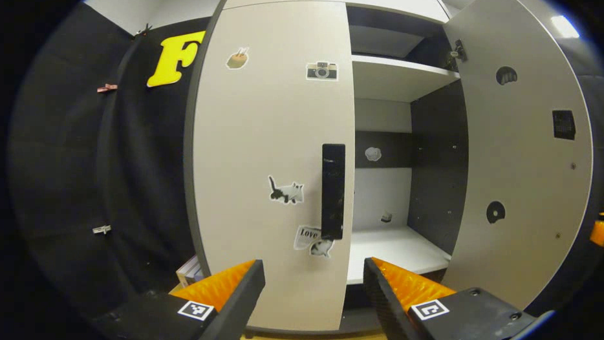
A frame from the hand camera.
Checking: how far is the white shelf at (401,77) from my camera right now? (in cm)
36.3
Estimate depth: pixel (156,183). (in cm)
70.0
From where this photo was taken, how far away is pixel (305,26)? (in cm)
27.7
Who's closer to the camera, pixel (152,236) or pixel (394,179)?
pixel (394,179)
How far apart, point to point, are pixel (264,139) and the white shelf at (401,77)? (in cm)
32.5
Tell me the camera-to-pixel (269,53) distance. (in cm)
28.5
